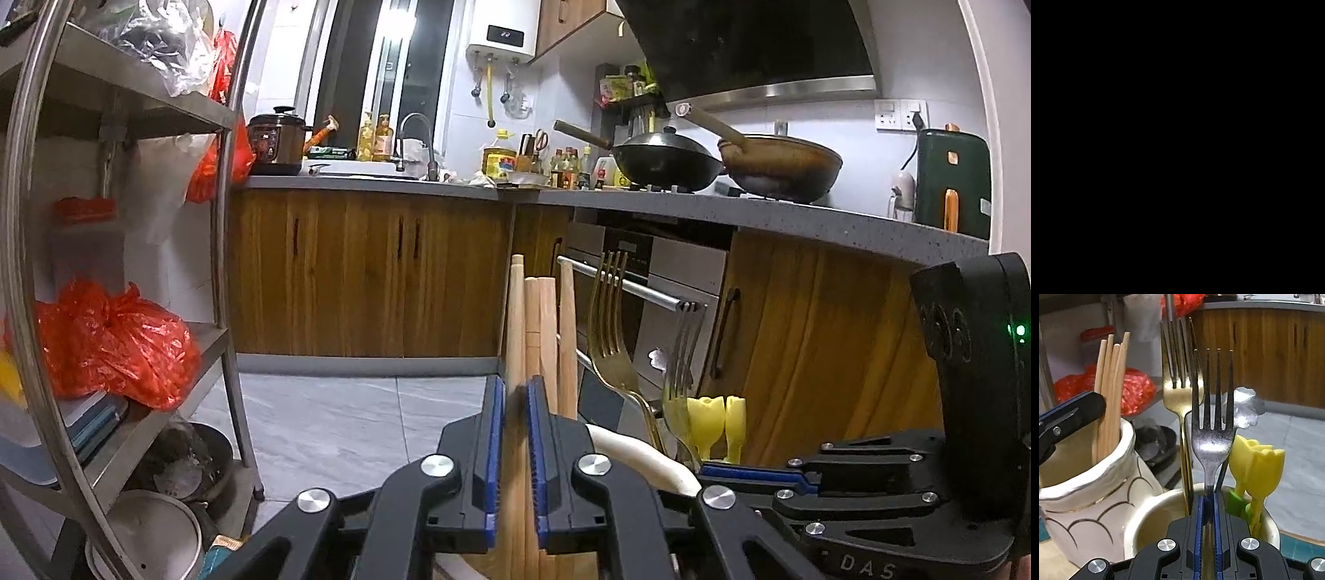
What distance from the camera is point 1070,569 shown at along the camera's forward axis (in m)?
0.205

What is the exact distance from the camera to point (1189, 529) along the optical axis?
0.293ft

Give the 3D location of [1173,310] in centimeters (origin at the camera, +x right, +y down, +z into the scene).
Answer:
(-4.4, -48.5, 77.0)

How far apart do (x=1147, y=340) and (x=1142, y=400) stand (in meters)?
0.546

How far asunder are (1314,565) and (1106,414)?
14.2 centimetres

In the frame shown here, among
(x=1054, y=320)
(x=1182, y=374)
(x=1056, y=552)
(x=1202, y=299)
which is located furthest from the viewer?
(x=1202, y=299)

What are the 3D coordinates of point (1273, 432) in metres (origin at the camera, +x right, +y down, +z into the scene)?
(0.564, -0.034, 1.314)

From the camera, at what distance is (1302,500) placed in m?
0.844

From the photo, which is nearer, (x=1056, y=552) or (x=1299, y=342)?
(x=1056, y=552)

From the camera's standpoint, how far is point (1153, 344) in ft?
4.133

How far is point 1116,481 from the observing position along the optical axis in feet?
0.374

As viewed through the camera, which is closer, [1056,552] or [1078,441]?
[1078,441]

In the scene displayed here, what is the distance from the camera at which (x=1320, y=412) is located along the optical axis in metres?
1.315

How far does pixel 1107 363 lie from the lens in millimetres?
144

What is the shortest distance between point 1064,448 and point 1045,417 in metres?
0.036

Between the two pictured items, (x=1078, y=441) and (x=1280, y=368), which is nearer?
(x=1078, y=441)

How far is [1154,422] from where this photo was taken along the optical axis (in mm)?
1113

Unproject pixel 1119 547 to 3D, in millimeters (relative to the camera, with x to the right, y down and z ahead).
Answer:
(-37, 62, 113)

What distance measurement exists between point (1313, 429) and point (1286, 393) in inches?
11.92

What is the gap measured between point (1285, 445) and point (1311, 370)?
1.750 feet

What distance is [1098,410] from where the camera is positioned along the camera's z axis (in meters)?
0.142

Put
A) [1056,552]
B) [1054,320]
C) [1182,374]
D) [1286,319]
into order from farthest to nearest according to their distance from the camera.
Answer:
[1286,319], [1054,320], [1056,552], [1182,374]

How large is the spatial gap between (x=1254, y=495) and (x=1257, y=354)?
1454 millimetres
